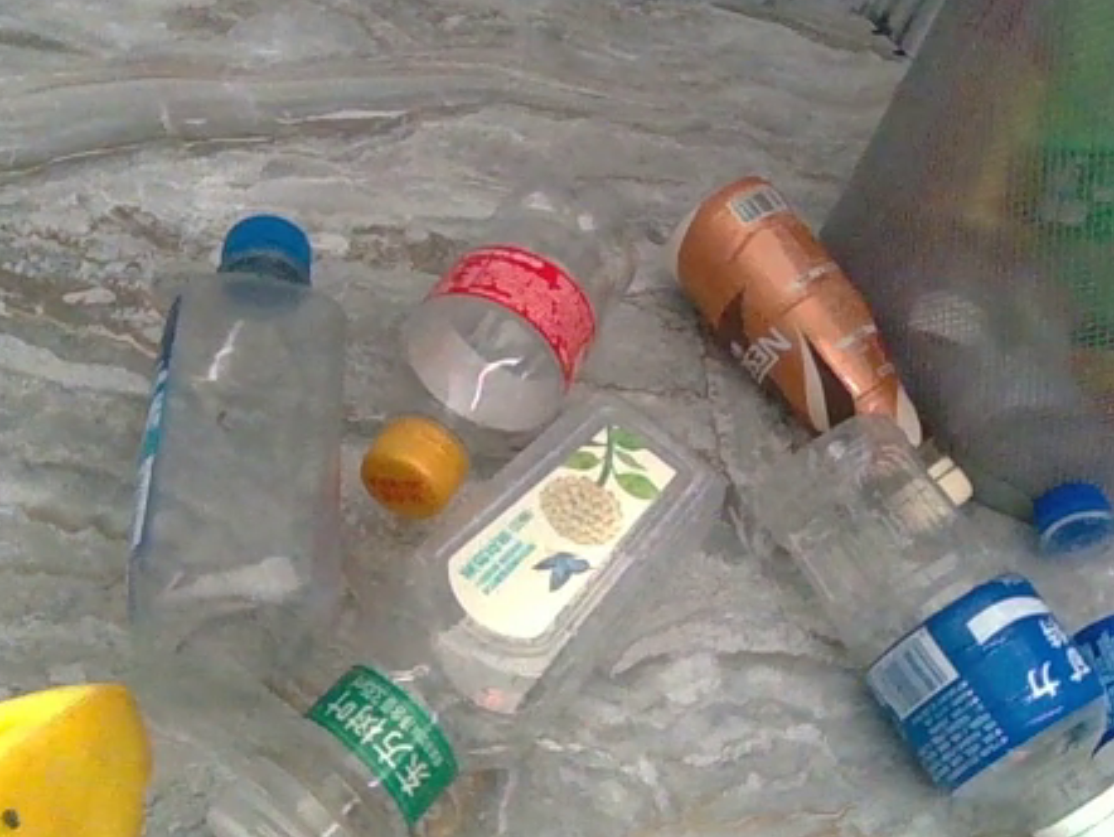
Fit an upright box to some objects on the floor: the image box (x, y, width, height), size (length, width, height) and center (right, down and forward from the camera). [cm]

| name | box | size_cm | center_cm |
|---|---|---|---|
| clear plastic bottle | [129, 217, 216, 464] | [15.6, 5.2, 5.5] | [-9.5, 0.4, 31.0] |

